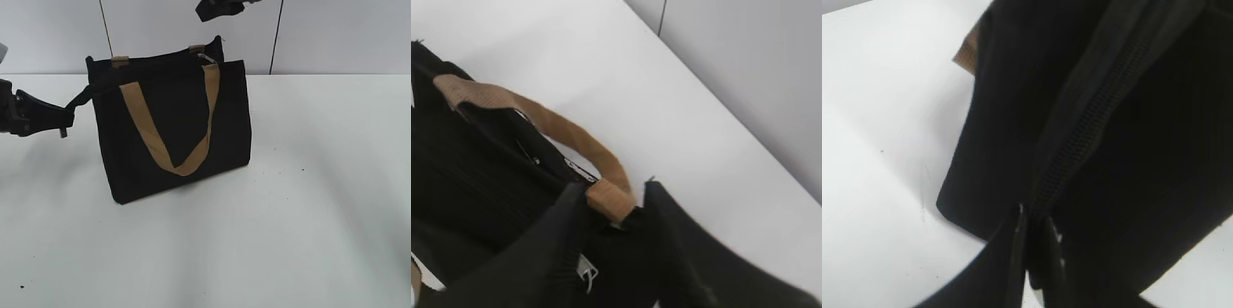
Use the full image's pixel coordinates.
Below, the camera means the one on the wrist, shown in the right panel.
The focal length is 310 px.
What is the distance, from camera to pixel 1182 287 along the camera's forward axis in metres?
0.194

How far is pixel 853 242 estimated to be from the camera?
6.33 inches

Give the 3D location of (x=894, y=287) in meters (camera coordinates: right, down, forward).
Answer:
(-0.066, 0.070, 0.155)

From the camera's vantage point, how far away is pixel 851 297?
14.8cm

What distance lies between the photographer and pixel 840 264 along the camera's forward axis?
0.154 meters

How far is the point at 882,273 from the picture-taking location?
0.157 meters

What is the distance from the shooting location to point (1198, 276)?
20.1cm

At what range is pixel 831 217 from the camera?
16.4cm

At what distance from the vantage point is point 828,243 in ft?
0.516

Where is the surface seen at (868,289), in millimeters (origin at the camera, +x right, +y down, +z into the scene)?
(-77, 69, 152)

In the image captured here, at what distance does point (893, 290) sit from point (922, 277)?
0.014 meters

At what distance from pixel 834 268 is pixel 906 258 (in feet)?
0.105
